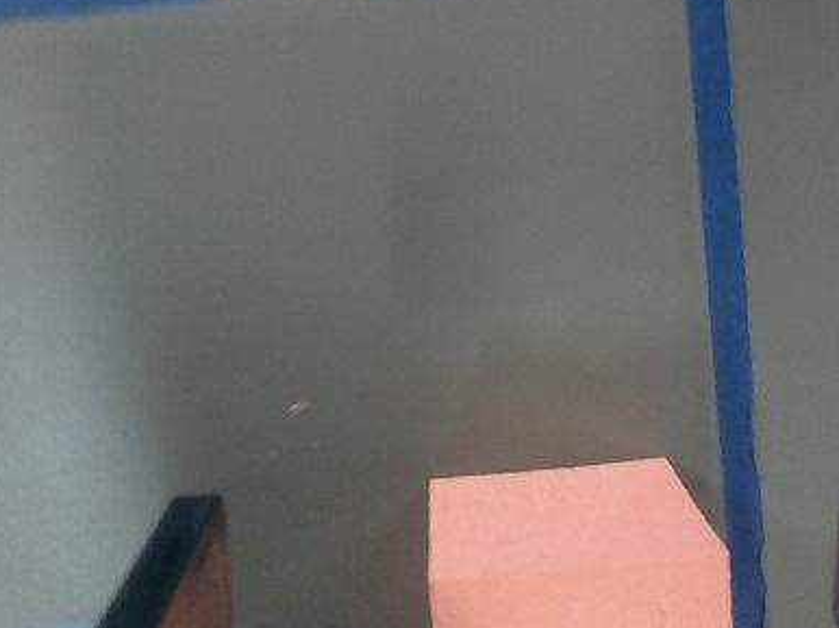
so is the orange block left of the tool tip or what
=> No
up or down in the picture so the gripper points at the orange block
=> Down
What's the along-axis gap between the gripper tips and the orange block? In millimeters, please.
=> 38 mm
